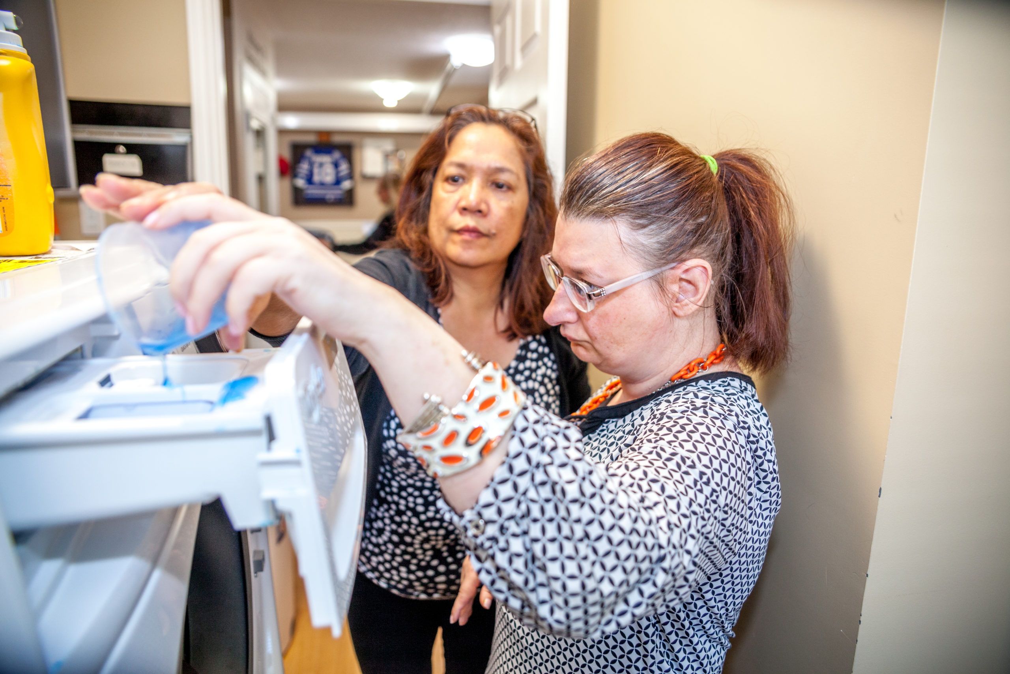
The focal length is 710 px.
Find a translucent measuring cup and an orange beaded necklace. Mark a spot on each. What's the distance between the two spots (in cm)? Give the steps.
Translucent measuring cup: at (146, 285), depth ≈ 44.7 cm
Orange beaded necklace: at (674, 379), depth ≈ 70.5 cm
Offset in the image plane ≈ 39.7 cm
Depth offset = 70.5 - 44.7 = 25.8 cm
Straight-line distance = √(offset in the image plane² + depth offset²) = √(39.7² + 25.8²) = 47.3 cm
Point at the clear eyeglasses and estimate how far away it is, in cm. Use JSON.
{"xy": [588, 289], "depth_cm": 71.2}
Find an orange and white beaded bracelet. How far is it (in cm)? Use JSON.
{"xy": [464, 423], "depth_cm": 46.8}
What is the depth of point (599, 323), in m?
0.72
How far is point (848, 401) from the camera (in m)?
0.71
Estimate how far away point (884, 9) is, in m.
0.64
